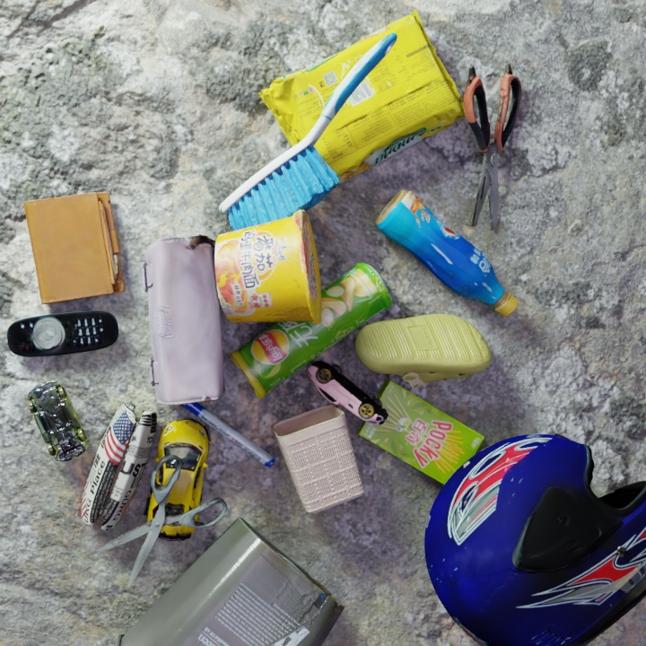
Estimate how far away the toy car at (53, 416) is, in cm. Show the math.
Opposite edges: (40, 384), (74, 458)
Actual size across the line of sight ≈ 10.3 cm
Size in pixels = sqrt((74 - 40)^2 + (458 - 384)^2) = 81 px
Focal length ≈ 820 px
Distance from the camera = focal length * actual size / size in pixels = 820 * 10.3 / 81 = 104.3 cm
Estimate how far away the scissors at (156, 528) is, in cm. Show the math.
Opposite edges: (130, 585), (218, 498)
Actual size across the line of sight ≈ 15.4 cm
Size in pixels = sqrt((218 - 130)^2 + (585 - 498)^2) = 124 px
Distance from the camera = focal length * actual size / size in pixels = 820 * 15.4 / 124 = 101.8 cm
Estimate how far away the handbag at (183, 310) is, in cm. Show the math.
Opposite edges: (179, 237), (190, 403)
Actual size across the line of sight ≈ 20.3 cm
Size in pixels = sqrt((190 - 179)^2 + (403 - 237)^2) = 166 px
Distance from the camera = focal length * actual size / size in pixels = 820 * 20.3 / 166 = 100.3 cm
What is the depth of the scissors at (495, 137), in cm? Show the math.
Opposite edges: (504, 73), (476, 225)
Actual size across the line of sight ≈ 20.6 cm
Size in pixels = sqrt((504 - 476)^2 + (225 - 73)^2) = 155 px
Distance from the camera = focal length * actual size / size in pixels = 820 * 20.6 / 155 = 109.0 cm
